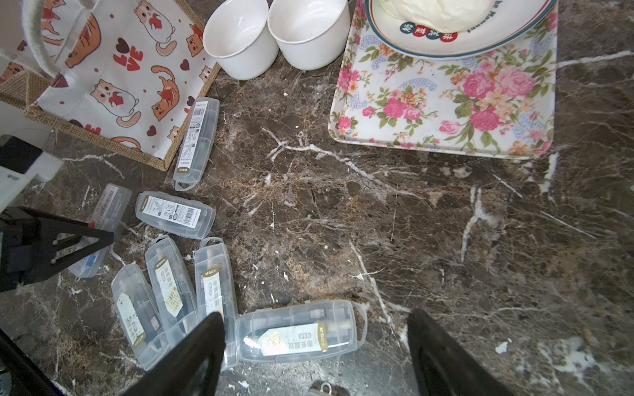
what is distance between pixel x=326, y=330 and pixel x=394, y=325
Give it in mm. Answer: 65 millimeters
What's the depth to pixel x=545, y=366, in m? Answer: 0.175 meters
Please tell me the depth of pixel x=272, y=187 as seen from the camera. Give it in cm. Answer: 29.0 centimeters
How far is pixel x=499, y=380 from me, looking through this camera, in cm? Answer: 18.0 centimeters
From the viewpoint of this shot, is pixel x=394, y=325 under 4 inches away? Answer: no
